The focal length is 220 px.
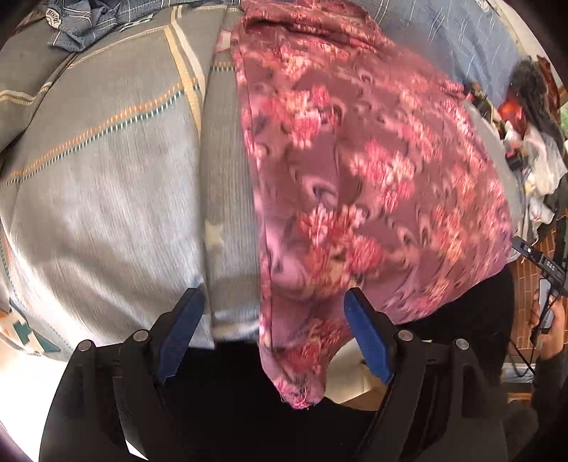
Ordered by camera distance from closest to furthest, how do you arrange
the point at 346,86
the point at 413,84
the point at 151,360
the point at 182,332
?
the point at 151,360 < the point at 182,332 < the point at 346,86 < the point at 413,84

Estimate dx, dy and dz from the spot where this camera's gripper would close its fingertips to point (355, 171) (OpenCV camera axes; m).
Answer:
(0.052, -0.076, 0.003)

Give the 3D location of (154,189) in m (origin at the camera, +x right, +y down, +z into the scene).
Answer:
(-0.072, -0.026, 0.113)

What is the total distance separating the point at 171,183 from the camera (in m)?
0.114

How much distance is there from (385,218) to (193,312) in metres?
0.131

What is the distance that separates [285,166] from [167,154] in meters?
0.072

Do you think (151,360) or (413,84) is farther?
(413,84)

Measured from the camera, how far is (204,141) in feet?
0.396

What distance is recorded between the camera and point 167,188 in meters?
0.114

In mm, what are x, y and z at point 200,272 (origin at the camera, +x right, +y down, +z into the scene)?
(-42, 20, 114)

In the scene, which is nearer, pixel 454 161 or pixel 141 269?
pixel 141 269

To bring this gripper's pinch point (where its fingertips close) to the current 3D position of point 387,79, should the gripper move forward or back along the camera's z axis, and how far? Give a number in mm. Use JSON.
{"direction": "forward", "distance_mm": 40}

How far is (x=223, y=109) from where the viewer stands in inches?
4.96

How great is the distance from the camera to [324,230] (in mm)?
121

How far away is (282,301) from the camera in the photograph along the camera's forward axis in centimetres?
11.3

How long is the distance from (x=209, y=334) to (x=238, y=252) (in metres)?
0.051

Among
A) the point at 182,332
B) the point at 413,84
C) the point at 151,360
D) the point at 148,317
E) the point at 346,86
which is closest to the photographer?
the point at 151,360

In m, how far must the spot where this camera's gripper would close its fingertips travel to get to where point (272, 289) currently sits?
0.019

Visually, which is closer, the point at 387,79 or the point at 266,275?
the point at 266,275

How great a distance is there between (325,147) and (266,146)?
0.039m

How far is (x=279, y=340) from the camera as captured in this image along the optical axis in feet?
0.364

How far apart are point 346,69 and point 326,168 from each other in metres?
0.129

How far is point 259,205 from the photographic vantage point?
11.4 cm

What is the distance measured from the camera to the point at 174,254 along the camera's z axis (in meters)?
0.114

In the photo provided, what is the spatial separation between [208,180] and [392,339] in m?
0.122

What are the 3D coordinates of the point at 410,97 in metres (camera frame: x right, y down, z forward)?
(0.149, -0.154, 0.175)

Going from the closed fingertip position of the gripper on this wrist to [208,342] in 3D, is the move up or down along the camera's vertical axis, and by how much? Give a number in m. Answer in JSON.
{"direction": "down", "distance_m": 0.028}
